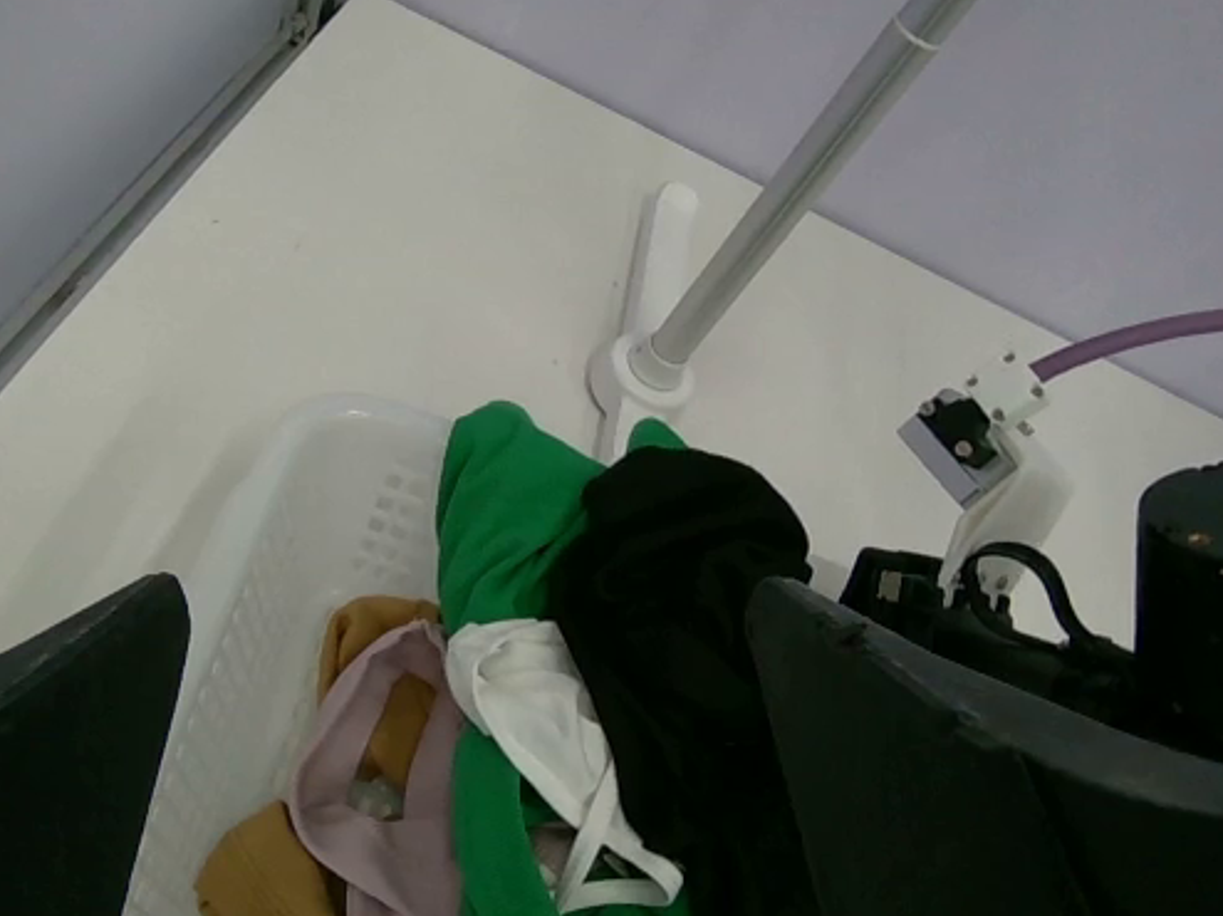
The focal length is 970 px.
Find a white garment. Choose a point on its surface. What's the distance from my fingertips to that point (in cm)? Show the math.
Where the fingertips would meet: pixel (476, 609), depth ≈ 14.9 cm
White garment: pixel (516, 684), depth ≈ 33.5 cm
Ahead = object depth − fingertip depth = 33.5 − 14.9 = 18.6 cm
Right of the fingertips ≈ 1.1 cm
Down from the fingertips ≈ 5.0 cm
Straight-line distance = √(ahead² + right² + down²) = √(18.6² + 1.1² + 5.0²) = 19.3 cm
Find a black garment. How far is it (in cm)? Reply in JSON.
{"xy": [691, 526], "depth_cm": 35.4}
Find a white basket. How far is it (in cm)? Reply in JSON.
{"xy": [328, 523], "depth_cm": 41.6}
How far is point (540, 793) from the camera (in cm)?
31.9
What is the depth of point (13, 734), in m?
0.096
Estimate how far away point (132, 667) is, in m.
0.128
